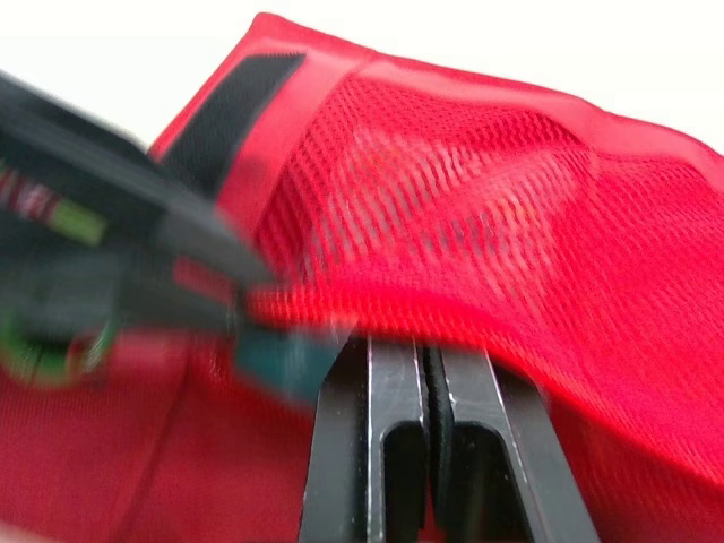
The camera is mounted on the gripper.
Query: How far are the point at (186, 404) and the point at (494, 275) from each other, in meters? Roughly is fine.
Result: 0.08 meters
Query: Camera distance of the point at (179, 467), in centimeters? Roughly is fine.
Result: 10 centimeters
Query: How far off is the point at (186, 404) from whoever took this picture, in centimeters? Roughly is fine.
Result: 11 centimeters
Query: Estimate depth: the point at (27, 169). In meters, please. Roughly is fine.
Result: 0.07 meters
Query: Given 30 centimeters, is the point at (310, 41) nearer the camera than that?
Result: Yes
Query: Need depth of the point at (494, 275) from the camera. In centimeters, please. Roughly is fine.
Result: 9 centimeters
